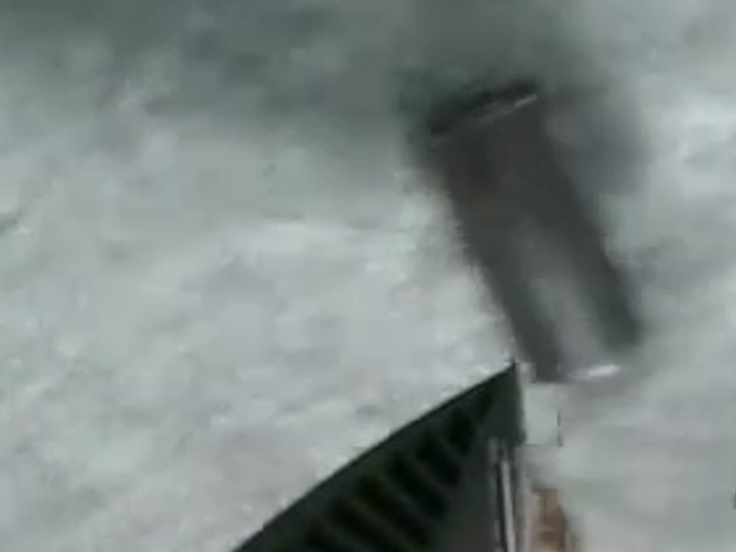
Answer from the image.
Relative to the camera, the surface at (x=143, y=392) sits at a depth of 162 mm.
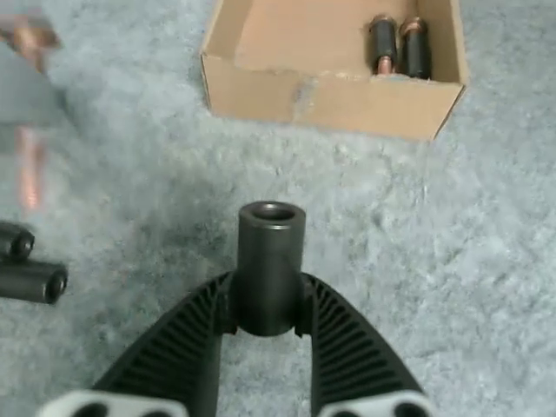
Relative to the camera, the surface at (x=465, y=266) sits at a depth of 217 mm.
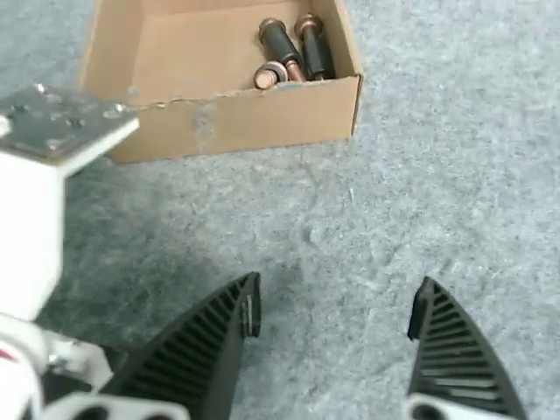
Relative to the camera, the surface at (x=110, y=150) sits at a depth of 233 mm.
